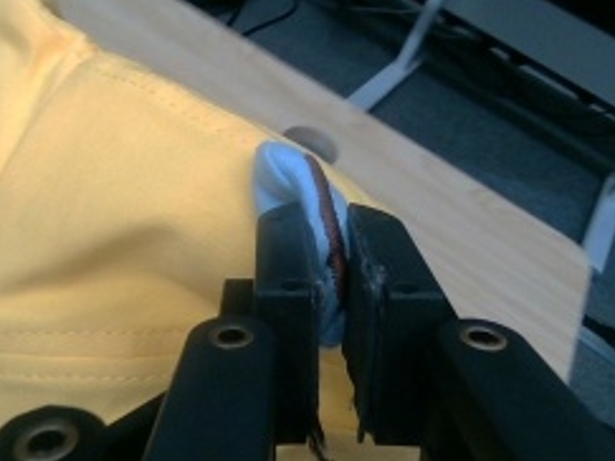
At what distance from the camera does the point at (527, 138) appear? Answer in meters. 1.8 metres.
Going by depth from the camera, is the point at (310, 18) the nearer one relative to the point at (416, 338)? True or false? False.
Figure out whether the point at (423, 401) or the point at (332, 72) is nearer the camera. The point at (423, 401).
What's the z-distance of the point at (320, 13) from the camera? Answer in meters. 1.9 metres.
